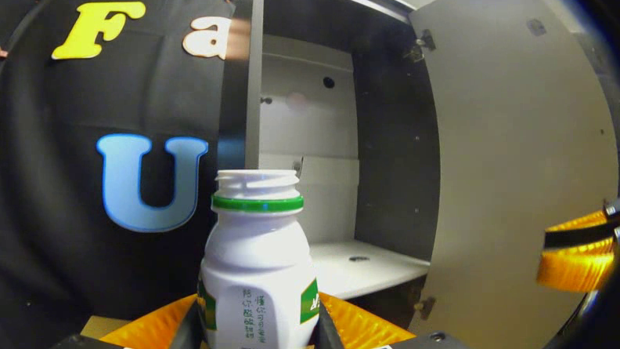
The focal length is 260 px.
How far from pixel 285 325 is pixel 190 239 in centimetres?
66.0

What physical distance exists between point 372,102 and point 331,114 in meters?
0.118

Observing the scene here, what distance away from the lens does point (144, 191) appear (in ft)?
1.884

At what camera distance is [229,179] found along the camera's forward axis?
0.312ft

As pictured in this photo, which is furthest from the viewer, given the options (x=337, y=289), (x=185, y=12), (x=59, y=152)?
(x=185, y=12)

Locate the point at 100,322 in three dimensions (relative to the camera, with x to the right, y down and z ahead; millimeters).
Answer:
(-604, 537, 434)

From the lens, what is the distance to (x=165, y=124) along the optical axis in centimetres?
61.3

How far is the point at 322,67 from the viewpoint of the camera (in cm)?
64.6

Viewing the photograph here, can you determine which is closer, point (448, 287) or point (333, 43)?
point (448, 287)

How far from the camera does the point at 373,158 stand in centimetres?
63.0

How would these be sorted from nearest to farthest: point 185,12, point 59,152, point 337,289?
point 337,289 < point 59,152 < point 185,12

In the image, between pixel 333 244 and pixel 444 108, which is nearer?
pixel 444 108

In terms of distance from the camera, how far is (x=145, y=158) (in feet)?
1.896

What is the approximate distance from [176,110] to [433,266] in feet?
2.567

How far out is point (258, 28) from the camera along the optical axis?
254mm

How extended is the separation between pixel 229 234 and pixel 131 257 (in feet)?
2.244

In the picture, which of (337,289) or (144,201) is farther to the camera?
(144,201)

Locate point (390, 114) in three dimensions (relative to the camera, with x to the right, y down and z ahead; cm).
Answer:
(19.9, -16.1, 57.0)

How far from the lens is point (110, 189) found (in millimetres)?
520

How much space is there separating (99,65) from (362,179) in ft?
2.884

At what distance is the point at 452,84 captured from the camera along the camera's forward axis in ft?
1.283

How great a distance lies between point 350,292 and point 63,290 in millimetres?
808

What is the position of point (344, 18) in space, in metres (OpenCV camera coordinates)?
(0.103, -0.401, 0.472)
